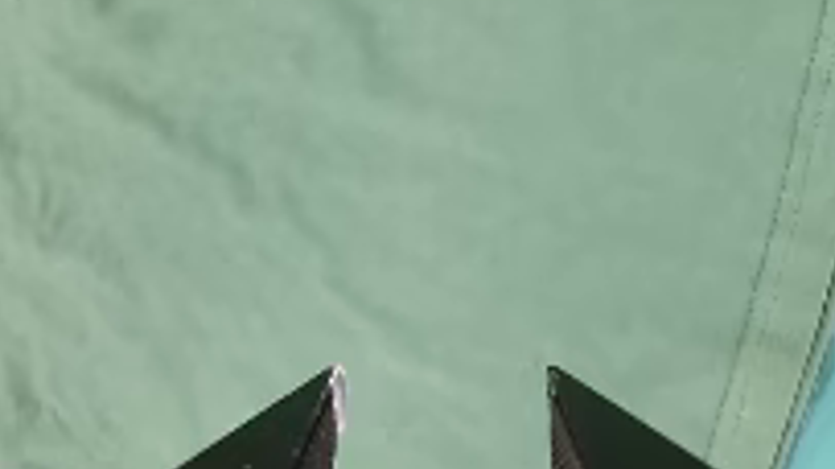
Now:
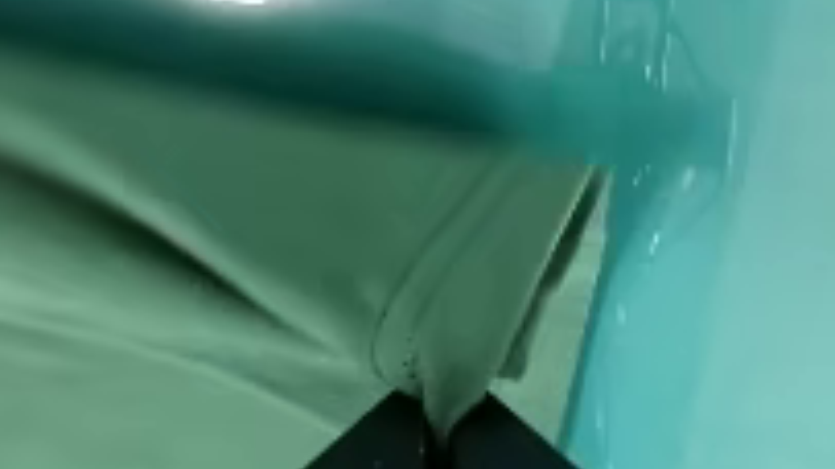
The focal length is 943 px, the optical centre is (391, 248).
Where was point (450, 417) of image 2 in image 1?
on the gripper
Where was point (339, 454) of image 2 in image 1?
on the gripper
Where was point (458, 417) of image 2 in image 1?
on the gripper
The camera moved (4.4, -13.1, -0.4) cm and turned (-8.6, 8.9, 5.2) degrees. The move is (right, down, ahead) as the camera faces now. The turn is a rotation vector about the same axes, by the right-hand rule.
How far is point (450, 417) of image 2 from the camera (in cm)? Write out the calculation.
In image 1: it moves with the camera, so can't triangulate
Estimated depth: about 14.7 cm
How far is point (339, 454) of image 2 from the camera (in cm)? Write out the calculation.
In image 1: it moves with the camera, so can't triangulate
Estimated depth: about 12.9 cm
